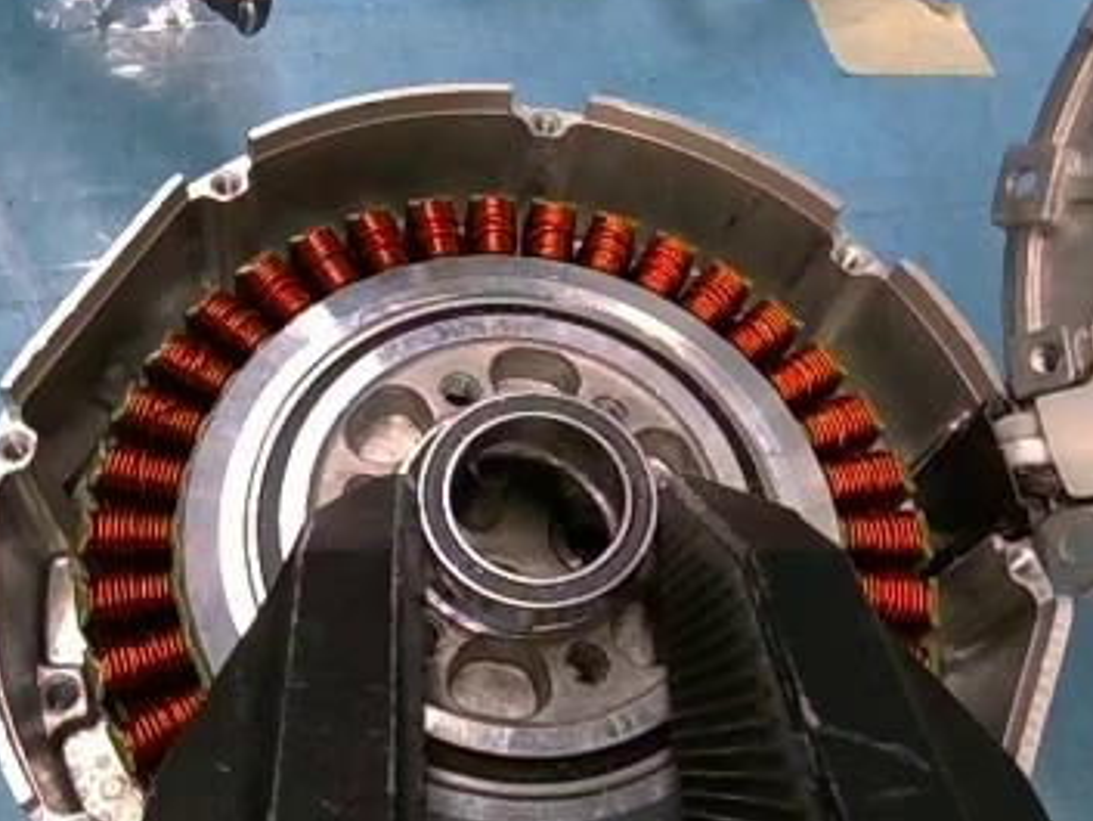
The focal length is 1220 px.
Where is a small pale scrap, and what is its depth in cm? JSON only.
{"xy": [887, 29], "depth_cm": 18.7}
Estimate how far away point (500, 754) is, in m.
0.092
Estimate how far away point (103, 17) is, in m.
0.177
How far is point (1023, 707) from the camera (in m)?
0.100
